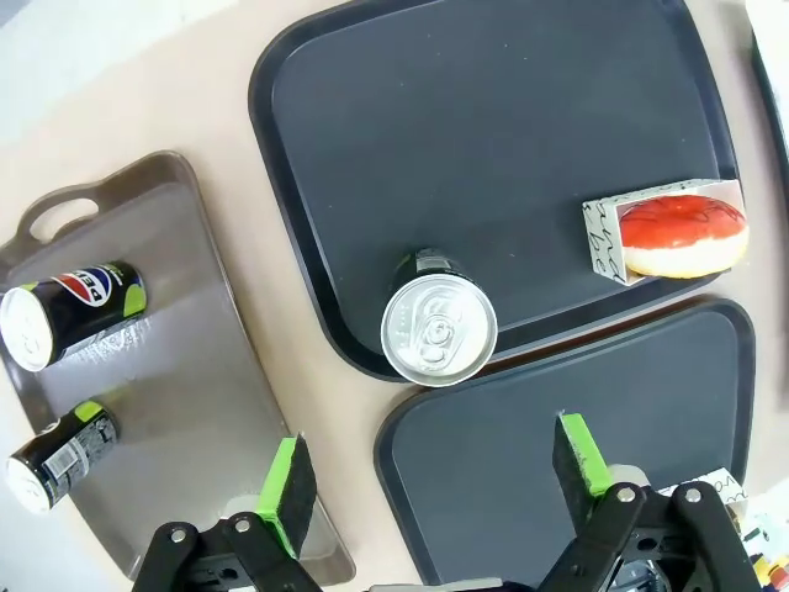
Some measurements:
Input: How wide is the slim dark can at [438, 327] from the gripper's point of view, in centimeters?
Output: ~5.2 centimeters
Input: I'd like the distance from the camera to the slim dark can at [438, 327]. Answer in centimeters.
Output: ~19.3 centimeters
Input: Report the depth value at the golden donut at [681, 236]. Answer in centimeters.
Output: ~21.0 centimeters
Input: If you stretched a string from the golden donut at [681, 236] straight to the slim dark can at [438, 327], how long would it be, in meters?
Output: ~0.148 meters
